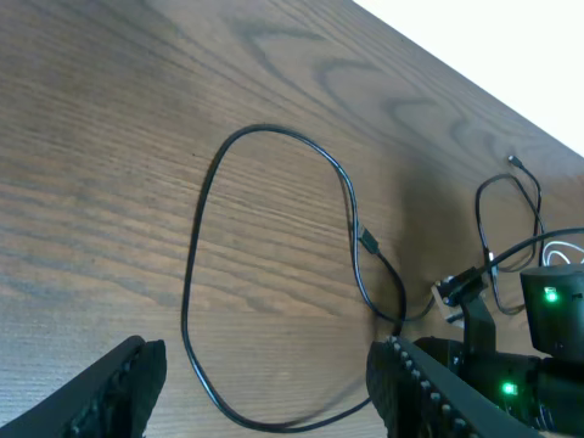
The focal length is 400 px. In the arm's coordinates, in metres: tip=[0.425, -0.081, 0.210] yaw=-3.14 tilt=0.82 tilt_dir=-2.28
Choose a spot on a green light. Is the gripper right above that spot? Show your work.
Green light: at (510, 388)
Where the gripper would land: (85, 299)
Offset right in the image ≈ 0.286 m
Offset up in the image ≈ -0.068 m
Image right, in the arm's axes = (cos(yaw), sin(yaw)) = (cos(-3.14), sin(-3.14)) = (-1.000, -0.002)
Image up, in the arm's axes = (-sin(yaw), cos(yaw)) = (0.002, -1.000)
Move = offset right × image right + offset up × image up = 0.286 × (-1.000, -0.002) + (-0.068) × (0.002, -1.000) = (-0.286, 0.067) m
New position = tip + move = (0.425, -0.081) + (-0.286, 0.067) = (0.139, -0.014) m
Distance to move = √((-0.286)² + 0.067²) = 0.294 m
Lined up (within 0.02 m)? 0.294 ≥ 0.02, so no
